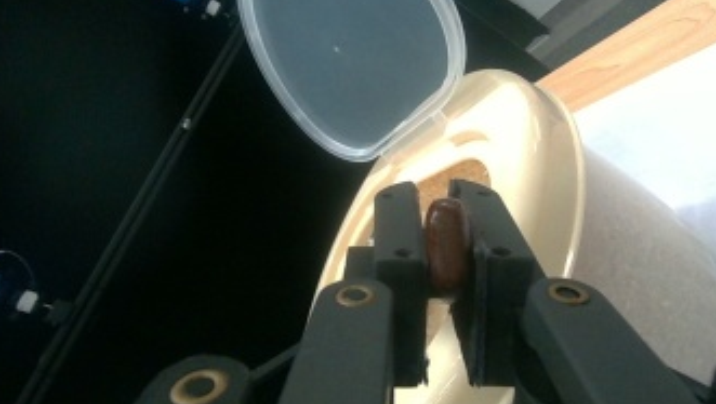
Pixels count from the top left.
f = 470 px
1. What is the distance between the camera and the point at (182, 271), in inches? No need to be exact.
Depth: 46in.
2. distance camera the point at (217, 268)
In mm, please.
Maybe 1202mm.
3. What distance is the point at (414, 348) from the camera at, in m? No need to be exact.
Roughly 0.08m from the viewpoint.
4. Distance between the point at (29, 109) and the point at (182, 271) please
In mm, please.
Around 498mm, point to point.
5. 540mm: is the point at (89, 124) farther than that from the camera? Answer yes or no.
Yes
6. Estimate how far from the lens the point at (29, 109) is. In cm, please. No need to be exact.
The camera is 110cm from the point at (29, 109).
